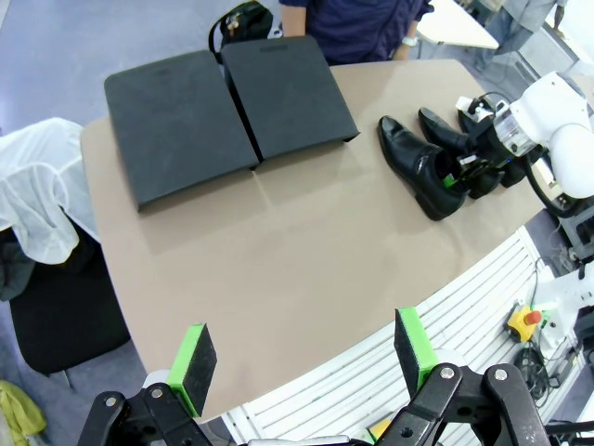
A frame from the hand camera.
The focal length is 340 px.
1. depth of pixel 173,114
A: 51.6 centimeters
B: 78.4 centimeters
A: 51.6 centimeters
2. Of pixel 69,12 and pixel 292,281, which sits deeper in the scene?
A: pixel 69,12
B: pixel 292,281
A: pixel 69,12
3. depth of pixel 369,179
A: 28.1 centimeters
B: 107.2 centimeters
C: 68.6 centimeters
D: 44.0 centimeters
C: 68.6 centimeters
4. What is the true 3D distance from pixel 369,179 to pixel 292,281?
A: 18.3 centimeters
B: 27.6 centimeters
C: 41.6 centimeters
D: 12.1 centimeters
B: 27.6 centimeters
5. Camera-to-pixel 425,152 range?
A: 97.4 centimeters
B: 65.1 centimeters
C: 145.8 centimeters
B: 65.1 centimeters
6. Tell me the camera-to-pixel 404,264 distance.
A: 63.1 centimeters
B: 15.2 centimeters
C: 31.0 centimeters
A: 63.1 centimeters
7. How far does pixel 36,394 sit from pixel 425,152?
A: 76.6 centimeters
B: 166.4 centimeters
B: 166.4 centimeters
